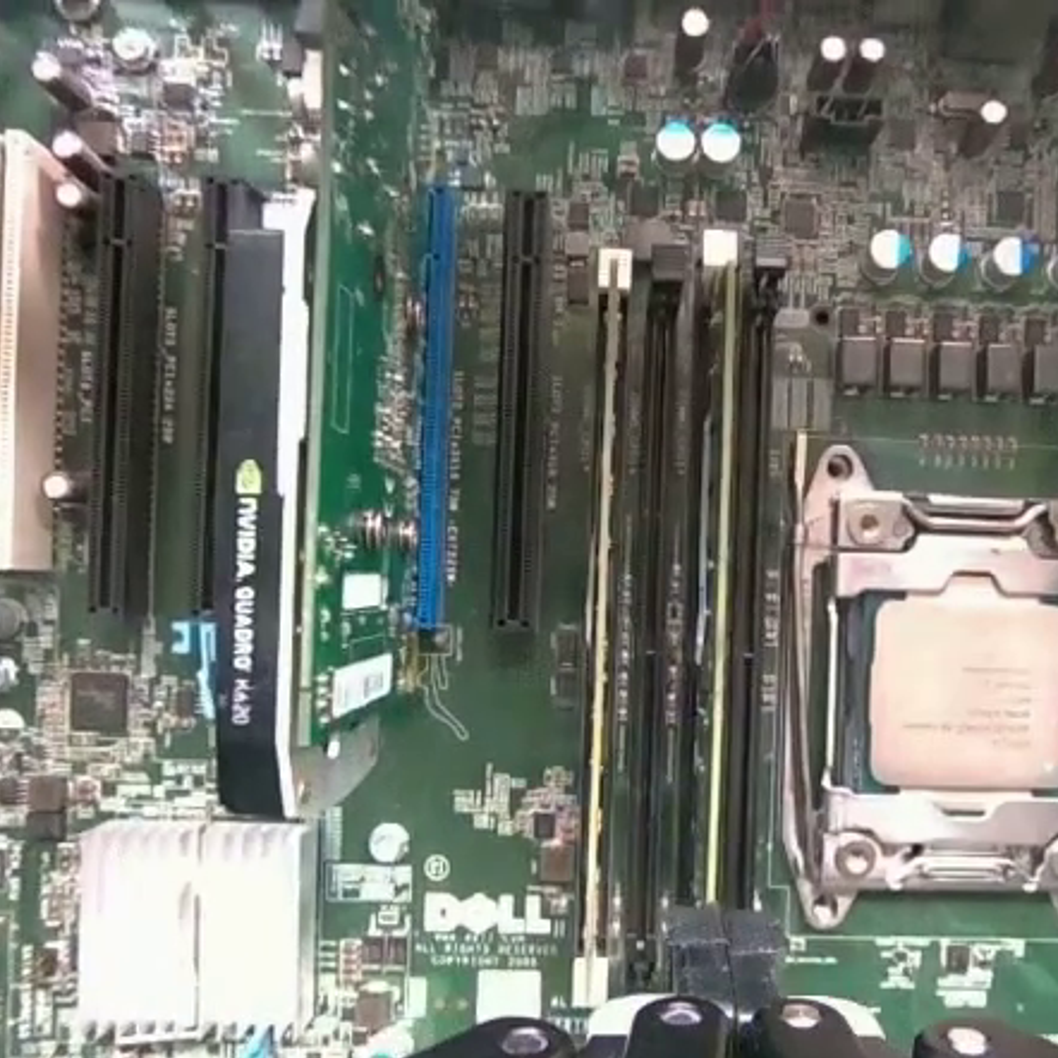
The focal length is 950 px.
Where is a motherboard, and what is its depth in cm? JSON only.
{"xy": [534, 477], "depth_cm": 19.7}
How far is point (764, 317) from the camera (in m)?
0.195
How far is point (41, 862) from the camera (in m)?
0.196
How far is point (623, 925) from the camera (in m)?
0.198
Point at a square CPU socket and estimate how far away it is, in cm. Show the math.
Location: (970, 688)
Opposite edges: (973, 580), (973, 788)
Apparent size = 788 - 580 = 208 px
True size ≈ 4.4 cm
Depth = focal length × true size / apparent size = 950 × 4.4 / 208 = 20.1 cm
